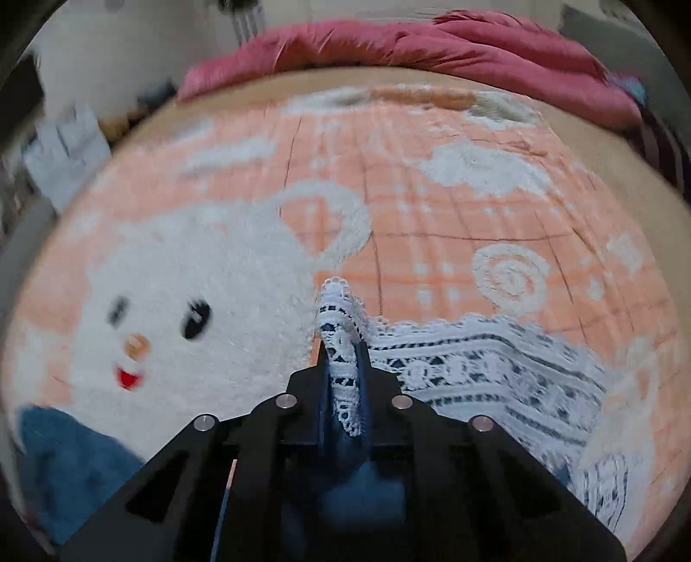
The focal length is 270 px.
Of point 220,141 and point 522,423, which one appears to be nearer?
point 522,423

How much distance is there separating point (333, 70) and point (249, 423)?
800 mm

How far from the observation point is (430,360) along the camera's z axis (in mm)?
123

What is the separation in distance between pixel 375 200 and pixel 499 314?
12.9 centimetres

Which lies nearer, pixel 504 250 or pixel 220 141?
pixel 504 250

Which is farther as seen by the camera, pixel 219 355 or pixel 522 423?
pixel 219 355

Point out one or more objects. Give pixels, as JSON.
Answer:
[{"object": "white lace hem", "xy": [475, 368]}]

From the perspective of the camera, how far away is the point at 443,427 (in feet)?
0.208

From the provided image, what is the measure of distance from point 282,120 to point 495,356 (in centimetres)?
38.8

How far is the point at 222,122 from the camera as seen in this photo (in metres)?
0.382

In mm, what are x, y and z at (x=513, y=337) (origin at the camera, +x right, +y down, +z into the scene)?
(91, 28, 119)

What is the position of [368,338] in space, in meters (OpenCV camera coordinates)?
(0.013, 0.027, 0.133)

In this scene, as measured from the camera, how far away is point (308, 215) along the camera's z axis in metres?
0.206

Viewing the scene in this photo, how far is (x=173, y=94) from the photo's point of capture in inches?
55.22

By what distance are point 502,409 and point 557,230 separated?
0.537 ft

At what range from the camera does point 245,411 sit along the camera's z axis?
0.433 feet

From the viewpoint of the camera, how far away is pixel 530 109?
0.283 m

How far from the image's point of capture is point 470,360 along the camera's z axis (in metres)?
0.118
